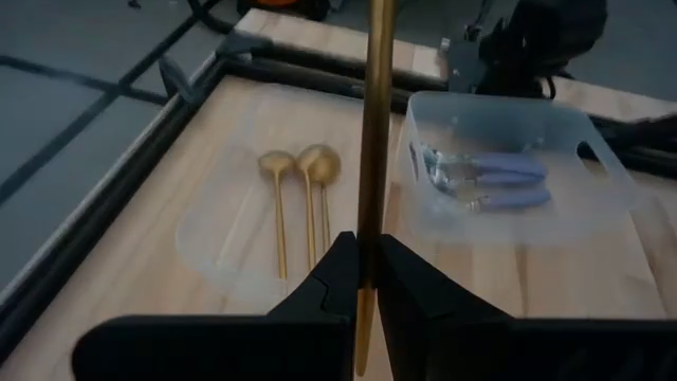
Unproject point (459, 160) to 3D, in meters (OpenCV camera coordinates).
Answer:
(0.139, -0.039, 0.401)

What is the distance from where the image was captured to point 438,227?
35.2 centimetres

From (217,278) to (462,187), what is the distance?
0.269 metres

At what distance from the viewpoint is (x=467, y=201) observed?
0.373 metres

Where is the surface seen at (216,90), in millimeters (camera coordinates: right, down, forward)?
(-162, -134, 443)

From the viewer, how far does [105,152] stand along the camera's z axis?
1.416m

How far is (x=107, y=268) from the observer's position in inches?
11.40

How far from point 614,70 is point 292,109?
277.1 centimetres

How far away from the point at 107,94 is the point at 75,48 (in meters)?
0.471

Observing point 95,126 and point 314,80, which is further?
point 95,126

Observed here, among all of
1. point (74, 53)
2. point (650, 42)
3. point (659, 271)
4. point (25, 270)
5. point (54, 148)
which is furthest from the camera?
point (650, 42)

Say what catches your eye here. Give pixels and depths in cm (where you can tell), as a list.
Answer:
- clear container [217, 229]
- gold spoon [372, 138]: 8.2 cm

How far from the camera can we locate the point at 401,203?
0.365 metres

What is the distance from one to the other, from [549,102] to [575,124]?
0.119 feet

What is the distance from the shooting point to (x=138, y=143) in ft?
1.159

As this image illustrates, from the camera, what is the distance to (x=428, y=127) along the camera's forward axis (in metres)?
0.437

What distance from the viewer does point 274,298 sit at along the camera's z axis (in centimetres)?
28.9

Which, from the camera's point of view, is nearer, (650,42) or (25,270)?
(25,270)
